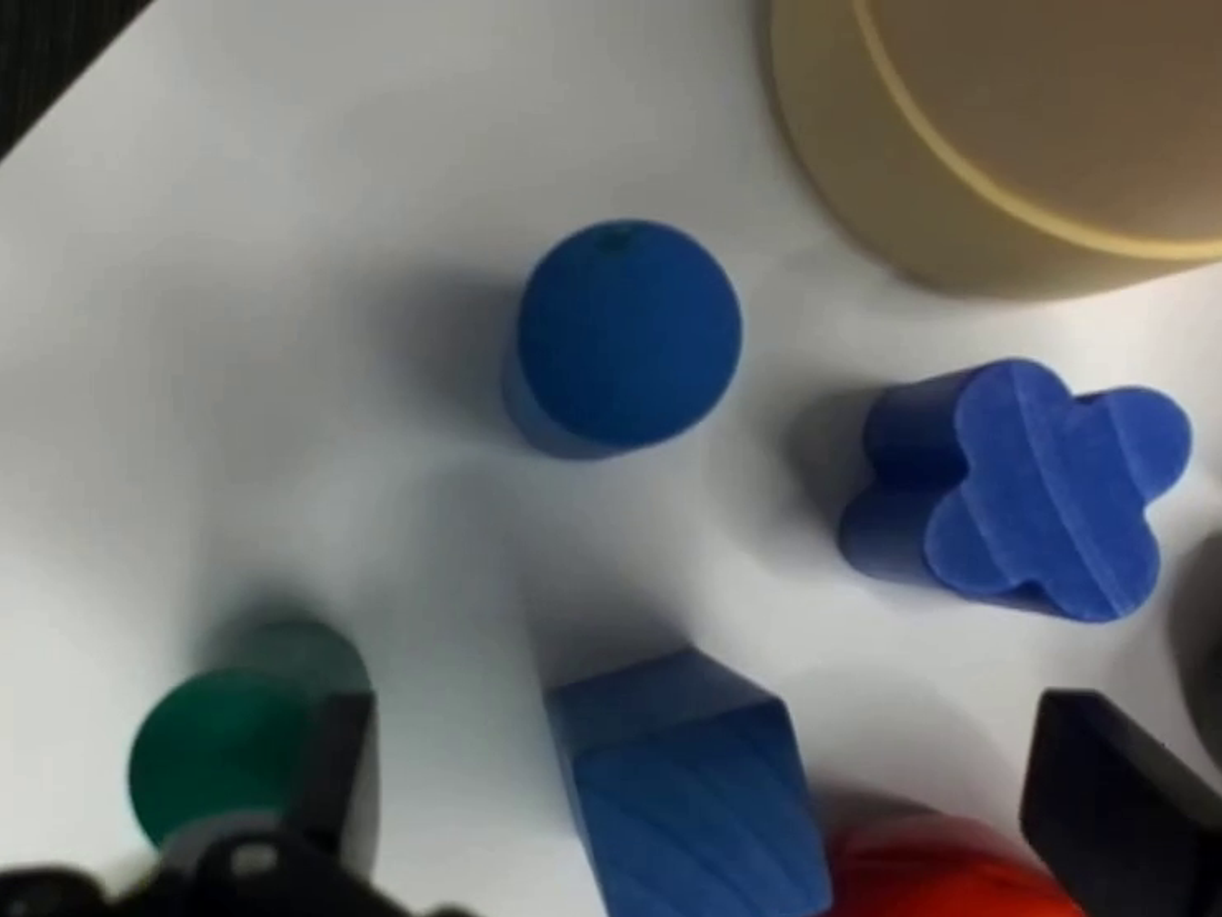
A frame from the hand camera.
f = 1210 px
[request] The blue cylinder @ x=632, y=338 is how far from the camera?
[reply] Approximately 15 centimeters.
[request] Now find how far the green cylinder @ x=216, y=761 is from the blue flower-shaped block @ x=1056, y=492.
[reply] Approximately 13 centimeters.
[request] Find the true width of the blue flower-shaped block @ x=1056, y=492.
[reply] Approximately 5 centimeters.
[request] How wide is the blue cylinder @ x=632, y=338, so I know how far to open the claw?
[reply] Approximately 3 centimeters.
